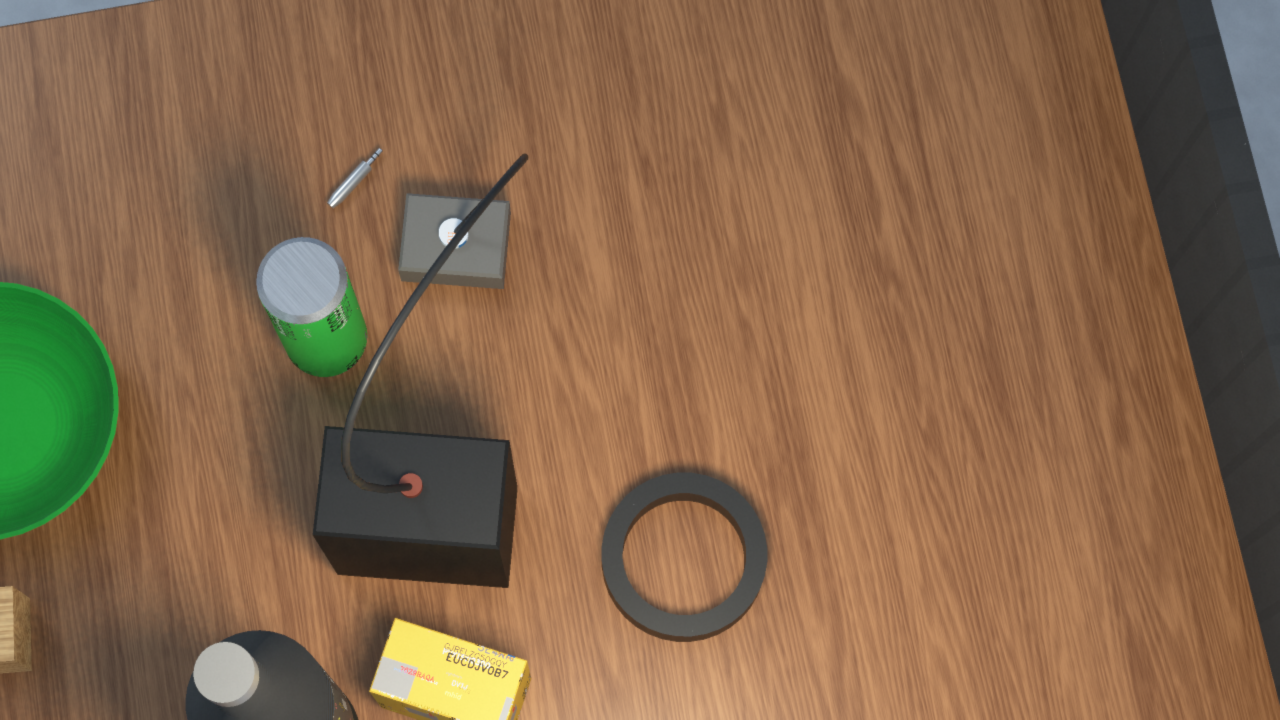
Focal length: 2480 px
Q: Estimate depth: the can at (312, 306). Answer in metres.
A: Around 1.44 m.
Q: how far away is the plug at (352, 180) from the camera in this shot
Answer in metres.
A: I'd estimate 1.60 m.
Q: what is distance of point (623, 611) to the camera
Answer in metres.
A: Roughly 1.52 m from the viewpoint.
